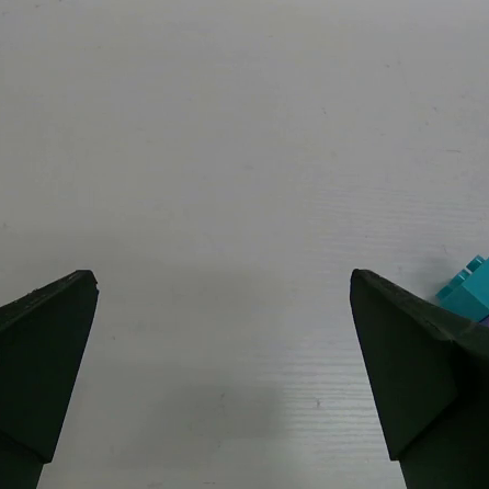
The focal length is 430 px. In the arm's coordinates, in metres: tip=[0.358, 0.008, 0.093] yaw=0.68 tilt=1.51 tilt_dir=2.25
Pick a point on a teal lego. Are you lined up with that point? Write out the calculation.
Teal lego: pixel (480, 286)
Where the gripper would land if it went straight down: (217, 359)
Error right in the picture ≈ 0.129 m
Error up in the picture ≈ 0.026 m
Picture right, in the arm's axes = (cos(yaw), sin(yaw)) = (cos(0.68), sin(0.68)) = (0.778, 0.629)
Picture up, in the arm's axes = (-sin(yaw), cos(yaw)) = (-0.629, 0.778)
Move = error right * picture right + error up * picture up = 0.129 * (0.778, 0.629) + 0.026 * (-0.629, 0.778) = (0.084, 0.101) m
Target = tip + move = (0.358, 0.008) + (0.084, 0.101) = (0.442, 0.109) m
Distance to move = sqrt(0.084^2 + 0.101^2) = 0.131 m
Lined up (within 0.02 m)? 0.131 >= 0.02, so no
